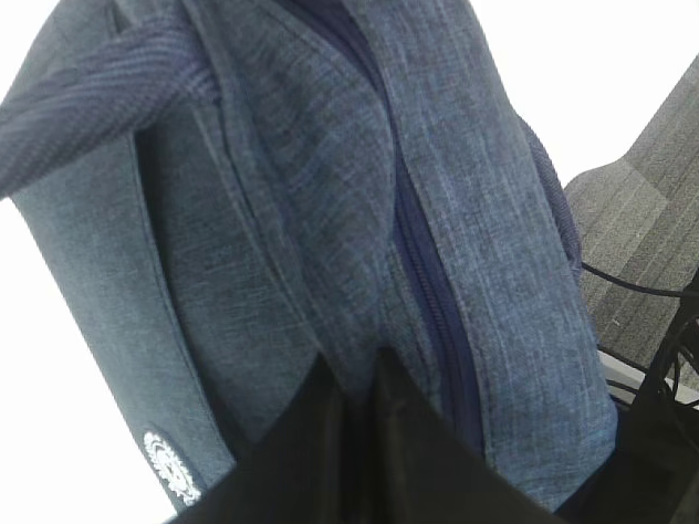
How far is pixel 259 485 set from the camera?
0.069m

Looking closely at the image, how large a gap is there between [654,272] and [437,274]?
165.9 centimetres

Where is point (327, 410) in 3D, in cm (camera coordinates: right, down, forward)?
(-0.4, 2.4, 9.0)

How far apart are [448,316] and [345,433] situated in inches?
1.49

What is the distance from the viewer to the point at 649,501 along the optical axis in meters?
0.460

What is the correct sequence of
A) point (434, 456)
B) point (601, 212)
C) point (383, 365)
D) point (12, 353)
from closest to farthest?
1. point (434, 456)
2. point (383, 365)
3. point (12, 353)
4. point (601, 212)

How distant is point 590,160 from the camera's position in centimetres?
41.2

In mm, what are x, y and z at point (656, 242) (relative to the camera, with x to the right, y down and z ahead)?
(868, -55, 1543)

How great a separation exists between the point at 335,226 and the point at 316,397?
31 millimetres

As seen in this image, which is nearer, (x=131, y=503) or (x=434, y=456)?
(x=434, y=456)

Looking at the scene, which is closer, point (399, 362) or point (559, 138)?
point (399, 362)

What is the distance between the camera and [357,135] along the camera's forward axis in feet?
0.329

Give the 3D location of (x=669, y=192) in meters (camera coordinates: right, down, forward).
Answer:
(0.915, -0.198, 1.555)

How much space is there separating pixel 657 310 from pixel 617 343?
158 mm

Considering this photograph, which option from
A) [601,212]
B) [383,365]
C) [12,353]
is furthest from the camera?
[601,212]

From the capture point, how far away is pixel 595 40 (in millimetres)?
410

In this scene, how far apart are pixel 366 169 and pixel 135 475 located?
1.030 feet

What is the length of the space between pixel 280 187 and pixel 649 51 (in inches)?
16.95

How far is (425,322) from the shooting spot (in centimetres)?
11.1

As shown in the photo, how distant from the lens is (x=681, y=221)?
1.561 meters

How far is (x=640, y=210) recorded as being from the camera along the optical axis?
1534 mm

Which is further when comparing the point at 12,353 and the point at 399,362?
the point at 12,353

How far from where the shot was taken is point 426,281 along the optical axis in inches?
4.33
